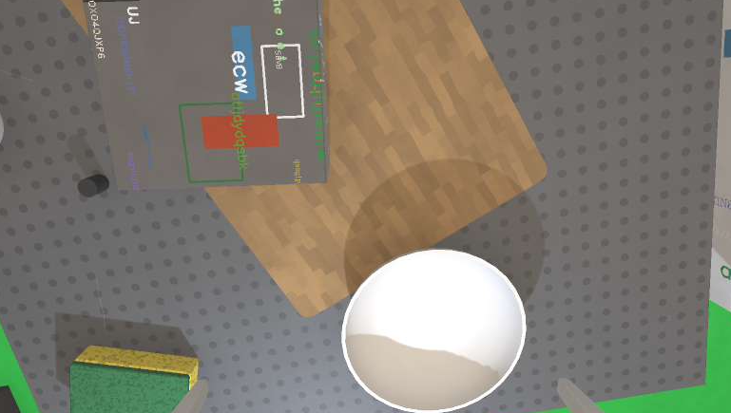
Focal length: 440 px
Between the sponge located at (127, 388) and the cap located at (93, 185), how far is it?
7.2 inches
Estimate the camera's range to the cap located at (93, 185).
13.7 inches
How much is the distance from the bowl located at (433, 330) to the box located at (210, 81)?
11.4 inches
How far does the sponge located at (127, 388) lie from the point of view of this shot?
15.2 inches
depth check: the box located at (210, 81) beyond the point at (53, 398)?
nope
How much is the distance from the point at (53, 398) to the point at (519, 233)?
18.5 inches
What's the spatial distance between the point at (30, 202) and the point at (101, 382)?
6.6 inches
